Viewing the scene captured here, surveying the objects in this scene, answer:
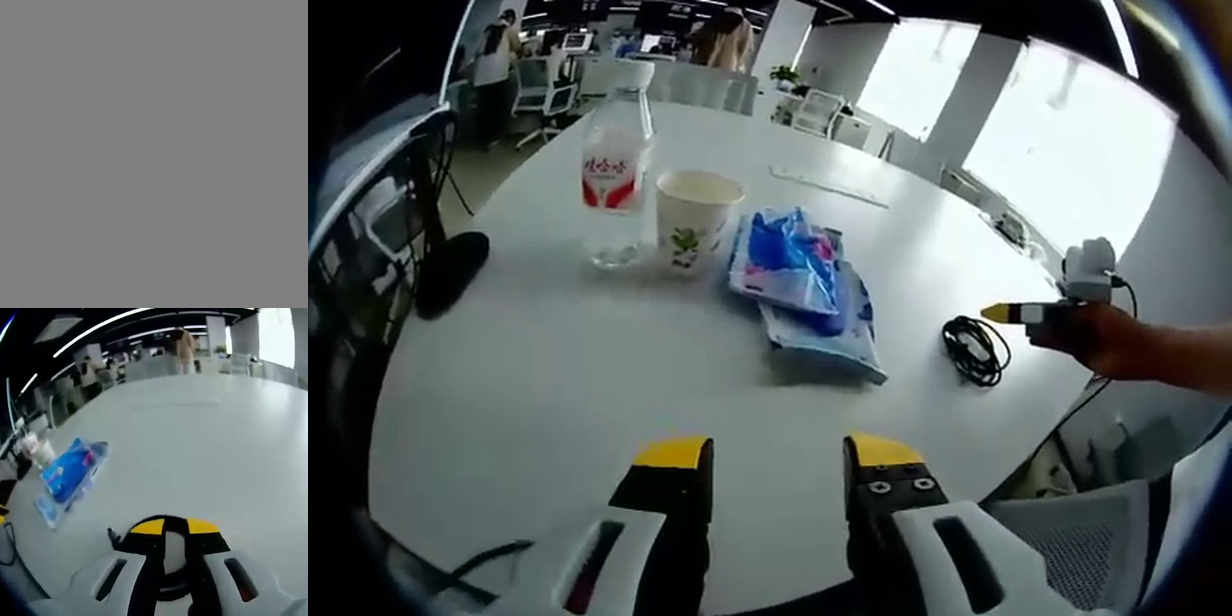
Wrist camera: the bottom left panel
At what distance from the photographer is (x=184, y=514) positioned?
16.3 centimetres

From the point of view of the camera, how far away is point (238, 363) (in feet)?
6.38

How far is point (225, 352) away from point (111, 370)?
2694 millimetres

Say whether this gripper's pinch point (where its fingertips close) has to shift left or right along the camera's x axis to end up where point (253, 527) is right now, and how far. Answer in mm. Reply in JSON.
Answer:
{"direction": "right", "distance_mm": 93}

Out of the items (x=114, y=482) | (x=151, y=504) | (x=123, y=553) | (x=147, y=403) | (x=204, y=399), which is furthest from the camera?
(x=147, y=403)

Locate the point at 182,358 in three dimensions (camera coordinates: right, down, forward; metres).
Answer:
(0.465, -1.901, 1.944)

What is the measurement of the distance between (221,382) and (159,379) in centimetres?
43.1

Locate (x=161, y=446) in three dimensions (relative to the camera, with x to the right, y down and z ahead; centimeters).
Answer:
(1.6, -3.0, 26.8)

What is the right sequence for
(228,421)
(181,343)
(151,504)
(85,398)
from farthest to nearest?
(85,398), (181,343), (228,421), (151,504)

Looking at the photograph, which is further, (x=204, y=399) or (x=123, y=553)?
(x=204, y=399)

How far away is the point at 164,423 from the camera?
33.1cm

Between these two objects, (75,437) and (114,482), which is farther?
(75,437)

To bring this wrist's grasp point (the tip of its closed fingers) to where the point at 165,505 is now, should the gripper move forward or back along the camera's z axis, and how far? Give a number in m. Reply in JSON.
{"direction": "forward", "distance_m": 0.052}

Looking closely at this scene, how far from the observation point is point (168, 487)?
0.20 meters

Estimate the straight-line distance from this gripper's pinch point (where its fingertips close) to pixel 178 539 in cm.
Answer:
4.2

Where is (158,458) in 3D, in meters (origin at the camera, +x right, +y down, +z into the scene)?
(0.009, -0.006, 0.247)

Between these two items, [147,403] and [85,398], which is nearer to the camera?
[147,403]

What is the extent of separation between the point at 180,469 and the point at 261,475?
13.6 cm

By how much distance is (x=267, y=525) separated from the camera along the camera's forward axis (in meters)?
0.11

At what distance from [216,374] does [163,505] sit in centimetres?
91.8

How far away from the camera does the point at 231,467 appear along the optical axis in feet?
0.63

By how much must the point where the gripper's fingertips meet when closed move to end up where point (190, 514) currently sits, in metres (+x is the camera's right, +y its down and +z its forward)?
(0.018, 0.015, 0.034)

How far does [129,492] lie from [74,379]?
432.9 centimetres

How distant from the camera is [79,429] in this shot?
0.46 m

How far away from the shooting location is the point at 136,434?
0.32m

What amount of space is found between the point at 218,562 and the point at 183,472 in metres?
0.17

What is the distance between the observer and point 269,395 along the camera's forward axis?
1.231 ft
